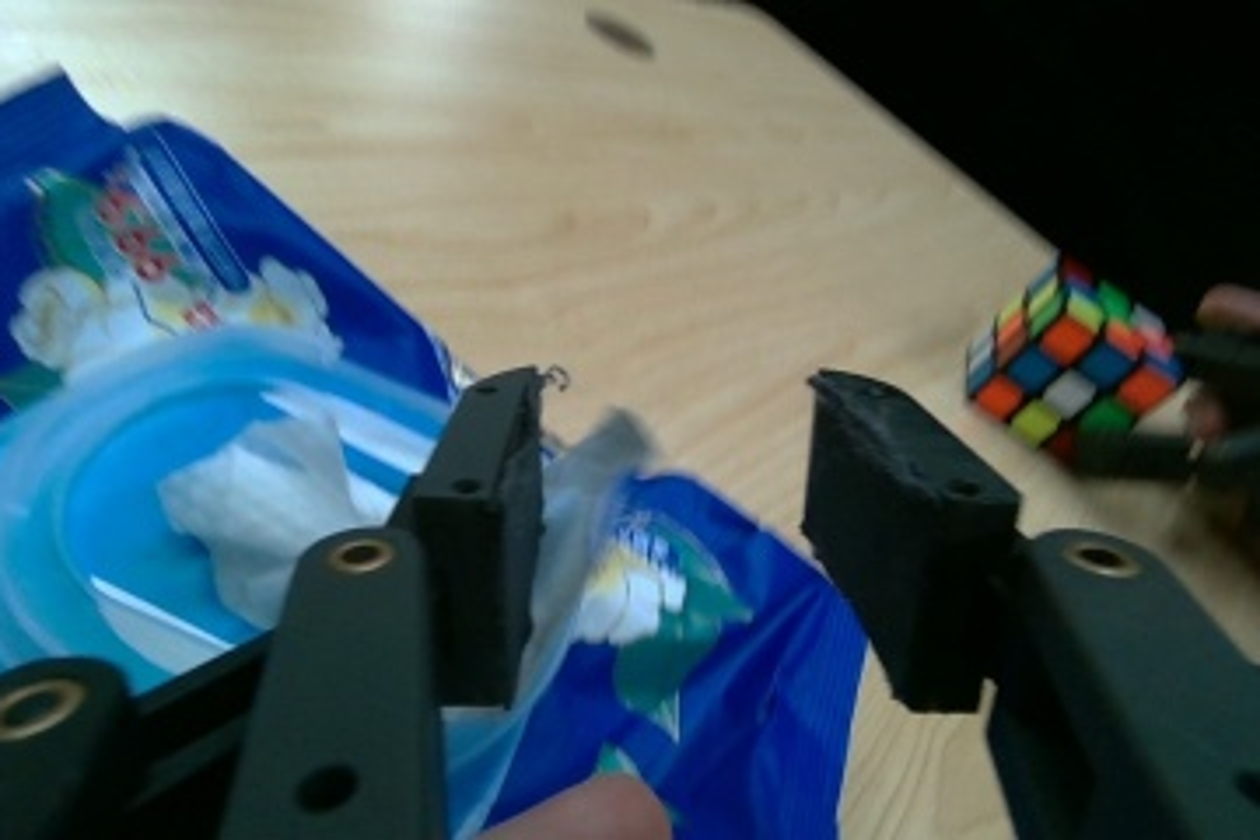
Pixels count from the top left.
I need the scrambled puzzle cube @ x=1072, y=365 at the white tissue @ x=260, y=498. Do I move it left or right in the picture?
Left

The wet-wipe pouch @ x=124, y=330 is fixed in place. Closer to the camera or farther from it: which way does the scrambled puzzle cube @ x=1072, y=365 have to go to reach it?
Closer

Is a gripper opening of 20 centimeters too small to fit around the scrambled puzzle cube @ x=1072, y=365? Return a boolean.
False

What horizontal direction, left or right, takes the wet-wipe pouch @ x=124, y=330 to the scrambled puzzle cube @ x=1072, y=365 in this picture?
Right

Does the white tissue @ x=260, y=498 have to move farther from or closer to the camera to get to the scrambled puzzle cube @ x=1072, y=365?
Farther

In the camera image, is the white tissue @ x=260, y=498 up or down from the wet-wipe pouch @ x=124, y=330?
Down

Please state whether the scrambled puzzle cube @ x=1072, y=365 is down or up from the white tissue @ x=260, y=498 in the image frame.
Up

